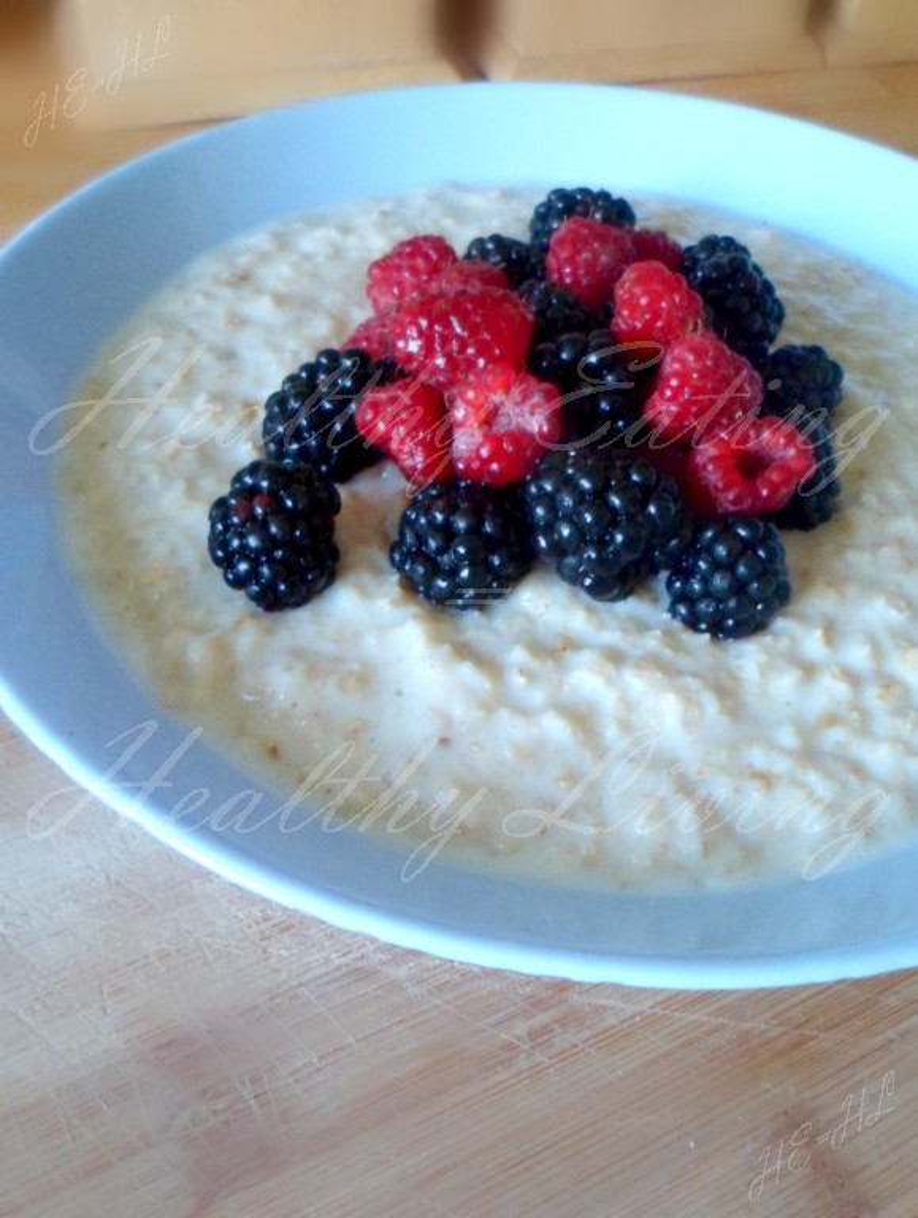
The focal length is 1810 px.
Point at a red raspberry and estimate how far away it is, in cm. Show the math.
Position in the image: (460, 333)
Edge pixels: (390, 346), (533, 321)
Size in the image = √((533 − 390)² + (346 − 321)²) = 145 px
Actual size ≈ 2.3 cm
Distance from the camera = focal length × actual size ÷ size in the image = 1810 × 2.3 ÷ 145 = 28.7 cm
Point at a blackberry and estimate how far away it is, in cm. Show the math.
Position in the image: (604, 519)
Edge pixels: (527, 479), (674, 555)
Size in the image = √((674 − 527)² + (555 − 479)²) = 165 px
Actual size ≈ 2.5 cm
Distance from the camera = focal length × actual size ÷ size in the image = 1810 × 2.5 ÷ 165 = 27.4 cm
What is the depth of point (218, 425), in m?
0.32
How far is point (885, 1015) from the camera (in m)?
0.26
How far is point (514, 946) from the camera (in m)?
0.23
